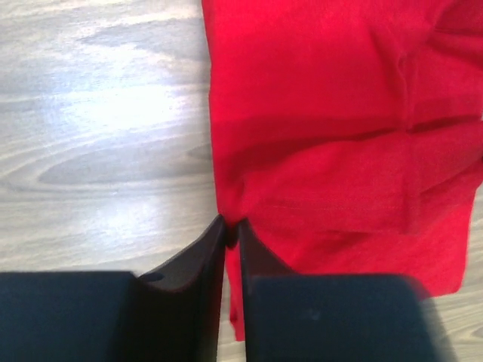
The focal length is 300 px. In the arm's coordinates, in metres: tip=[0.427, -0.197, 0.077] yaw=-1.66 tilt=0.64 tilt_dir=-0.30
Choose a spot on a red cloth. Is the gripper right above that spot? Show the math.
Red cloth: at (346, 103)
Spot straight below the gripper: (224, 199)
Error right in the picture ≈ 0.078 m
Error up in the picture ≈ 0.058 m
Picture right, in the arm's axes = (cos(yaw), sin(yaw)) = (cos(-1.66), sin(-1.66)) = (-0.089, -0.996)
Picture up, in the arm's axes = (-sin(yaw), cos(yaw)) = (0.996, -0.089)
Move = error right × picture right + error up × picture up = 0.078 × (-0.089, -0.996) + 0.058 × (0.996, -0.089) = (0.051, -0.083) m
Goal = tip + move = (0.427, -0.197) + (0.051, -0.083) = (0.478, -0.280) m
Distance to move = √(0.051² + (-0.083)²) = 0.097 m
Lined up (within 0.02 m)? 0.097 ≥ 0.02, so no
